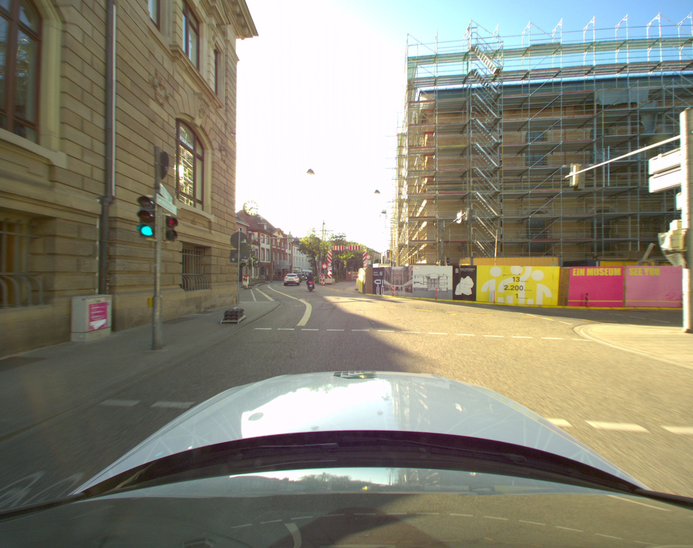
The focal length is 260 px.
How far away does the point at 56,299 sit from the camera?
217 inches

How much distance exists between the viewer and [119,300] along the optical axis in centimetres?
668

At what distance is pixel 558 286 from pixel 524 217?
1167 cm

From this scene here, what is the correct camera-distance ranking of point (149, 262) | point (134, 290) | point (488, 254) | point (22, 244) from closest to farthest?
point (22, 244) → point (134, 290) → point (149, 262) → point (488, 254)

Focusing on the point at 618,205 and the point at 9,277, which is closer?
the point at 9,277

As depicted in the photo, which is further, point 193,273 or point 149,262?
point 193,273

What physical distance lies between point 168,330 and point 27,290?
2.72 metres

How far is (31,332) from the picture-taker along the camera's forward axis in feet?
16.5

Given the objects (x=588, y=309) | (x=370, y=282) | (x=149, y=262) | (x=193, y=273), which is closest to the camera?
(x=149, y=262)

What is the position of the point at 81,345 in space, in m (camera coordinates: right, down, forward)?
(-5.79, 1.54, 5.55)

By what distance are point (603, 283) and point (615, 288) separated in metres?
0.60

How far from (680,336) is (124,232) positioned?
1449 cm

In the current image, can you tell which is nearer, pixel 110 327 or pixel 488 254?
pixel 110 327

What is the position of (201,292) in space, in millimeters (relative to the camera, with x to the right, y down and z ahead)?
(-6041, 786, 10483)

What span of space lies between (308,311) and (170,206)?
635cm

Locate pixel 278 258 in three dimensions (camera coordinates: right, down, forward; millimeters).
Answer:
(-18433, -3463, 65332)

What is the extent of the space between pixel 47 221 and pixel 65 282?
1.34 metres

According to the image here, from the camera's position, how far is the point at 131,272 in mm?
7148

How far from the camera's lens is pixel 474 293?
47.2ft

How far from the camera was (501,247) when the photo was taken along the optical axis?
23.5m

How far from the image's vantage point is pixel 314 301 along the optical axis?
14.7 m

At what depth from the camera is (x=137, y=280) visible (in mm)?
7324

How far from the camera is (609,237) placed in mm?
20191
